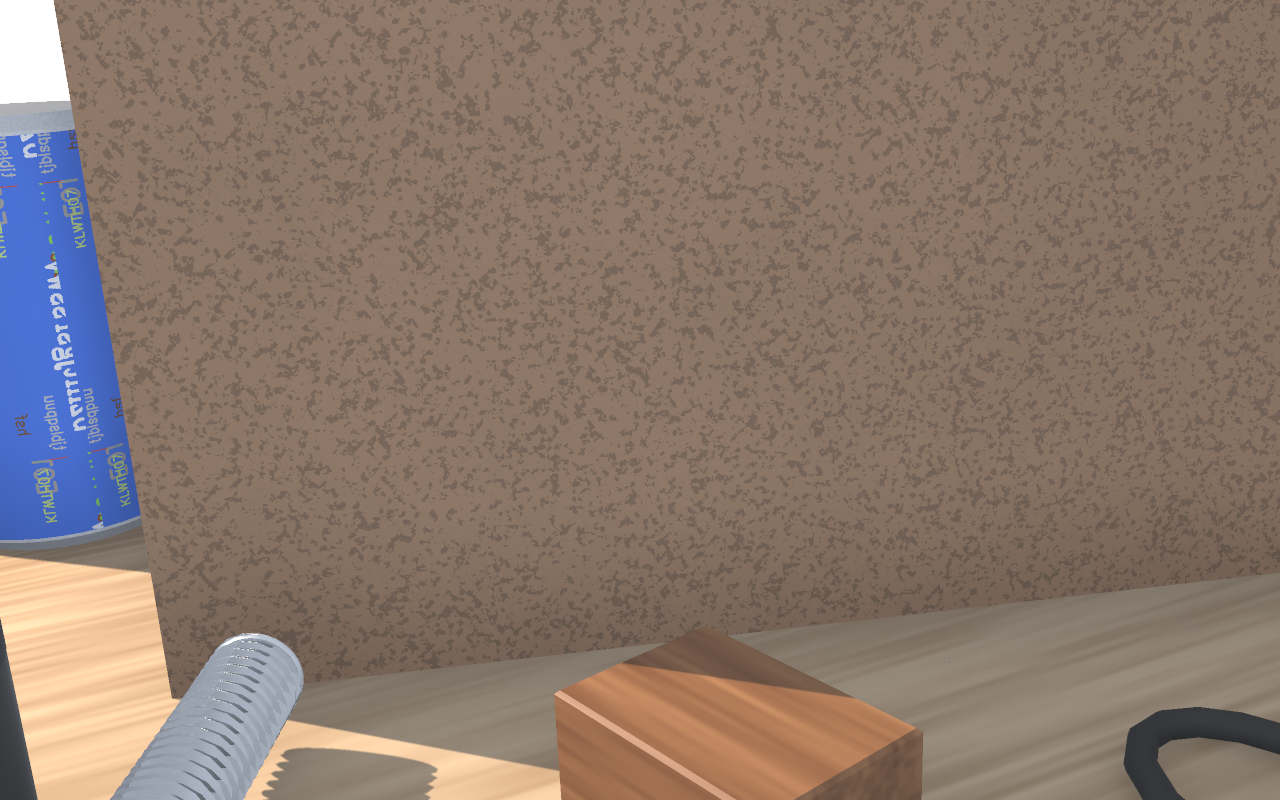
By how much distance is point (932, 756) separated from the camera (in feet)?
0.838

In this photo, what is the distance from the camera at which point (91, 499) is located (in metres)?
0.372

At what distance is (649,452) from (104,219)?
0.403ft

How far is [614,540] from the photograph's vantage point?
29.5cm

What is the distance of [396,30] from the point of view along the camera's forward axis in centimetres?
25.7

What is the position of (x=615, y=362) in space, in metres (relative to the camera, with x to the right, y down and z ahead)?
(-0.005, -0.008, 0.283)

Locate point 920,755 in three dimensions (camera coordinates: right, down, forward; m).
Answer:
(0.047, 0.060, 0.219)

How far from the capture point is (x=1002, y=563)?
1.027 feet

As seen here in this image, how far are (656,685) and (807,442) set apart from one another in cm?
8.2

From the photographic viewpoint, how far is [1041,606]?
314 mm

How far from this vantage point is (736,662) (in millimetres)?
242

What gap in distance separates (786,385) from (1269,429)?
0.122 metres

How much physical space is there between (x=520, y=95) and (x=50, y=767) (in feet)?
0.549

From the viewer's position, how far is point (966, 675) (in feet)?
0.934

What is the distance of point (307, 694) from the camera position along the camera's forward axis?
0.948 feet

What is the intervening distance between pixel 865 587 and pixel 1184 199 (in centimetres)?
11.4

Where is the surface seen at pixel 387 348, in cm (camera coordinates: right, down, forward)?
(-5.3, -1.1, 27.5)

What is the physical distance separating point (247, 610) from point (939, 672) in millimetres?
153
